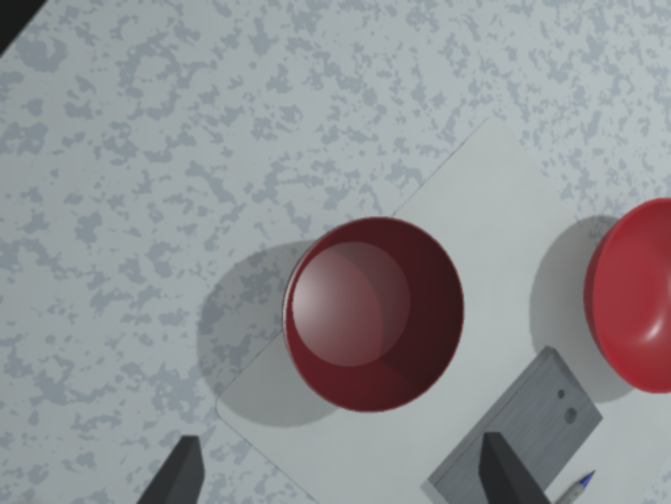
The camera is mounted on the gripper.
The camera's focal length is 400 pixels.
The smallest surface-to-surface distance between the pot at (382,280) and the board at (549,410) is 77 mm.
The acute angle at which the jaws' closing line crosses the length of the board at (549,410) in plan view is 39 degrees.
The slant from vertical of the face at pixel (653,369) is 41 degrees.
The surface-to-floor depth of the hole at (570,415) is 4 mm.
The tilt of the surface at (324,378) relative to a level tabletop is 71 degrees.
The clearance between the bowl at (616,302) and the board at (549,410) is 23 mm.
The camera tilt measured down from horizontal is 73 degrees.
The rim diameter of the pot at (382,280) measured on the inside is 98 mm.
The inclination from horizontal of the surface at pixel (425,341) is 71 degrees.
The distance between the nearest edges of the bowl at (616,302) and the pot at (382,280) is 103 mm.
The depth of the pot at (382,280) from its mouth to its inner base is 39 mm.
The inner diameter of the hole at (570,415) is 12 mm.
